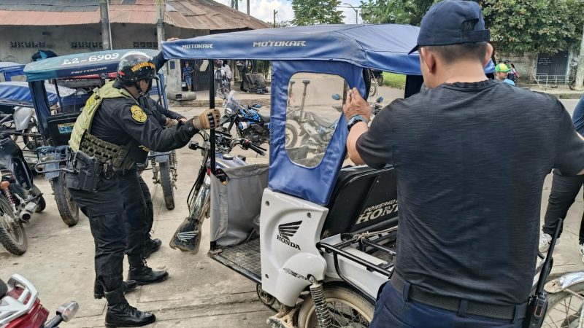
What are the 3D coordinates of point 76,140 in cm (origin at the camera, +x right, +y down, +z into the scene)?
(-162, -18, 341)

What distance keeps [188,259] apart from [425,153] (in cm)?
354

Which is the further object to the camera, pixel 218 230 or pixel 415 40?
pixel 218 230

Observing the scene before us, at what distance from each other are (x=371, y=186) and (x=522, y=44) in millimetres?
22200

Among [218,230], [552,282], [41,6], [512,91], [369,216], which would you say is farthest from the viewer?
[41,6]

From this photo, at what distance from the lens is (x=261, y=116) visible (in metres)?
4.84

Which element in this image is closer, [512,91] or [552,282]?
[512,91]

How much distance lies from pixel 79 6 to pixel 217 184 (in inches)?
725

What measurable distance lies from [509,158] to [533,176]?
12cm

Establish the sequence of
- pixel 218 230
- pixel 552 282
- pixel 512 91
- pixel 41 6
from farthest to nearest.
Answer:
pixel 41 6 > pixel 218 230 > pixel 552 282 > pixel 512 91

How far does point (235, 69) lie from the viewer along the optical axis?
23.0m

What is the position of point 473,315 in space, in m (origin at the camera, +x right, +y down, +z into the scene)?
(0.60, 0.50, 1.50)

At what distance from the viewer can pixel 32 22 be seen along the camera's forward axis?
17.1m

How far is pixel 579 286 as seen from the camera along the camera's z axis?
2521 mm

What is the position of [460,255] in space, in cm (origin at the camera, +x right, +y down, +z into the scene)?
(55, 30, 148)

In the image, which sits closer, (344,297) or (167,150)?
(344,297)

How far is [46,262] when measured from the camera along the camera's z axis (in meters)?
4.48

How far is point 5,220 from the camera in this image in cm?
445

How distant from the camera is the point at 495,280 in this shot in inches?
58.3

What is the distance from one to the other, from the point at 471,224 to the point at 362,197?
4.77 feet

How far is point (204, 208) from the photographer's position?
3920mm

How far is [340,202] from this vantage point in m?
2.74

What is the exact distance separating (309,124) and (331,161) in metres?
0.40
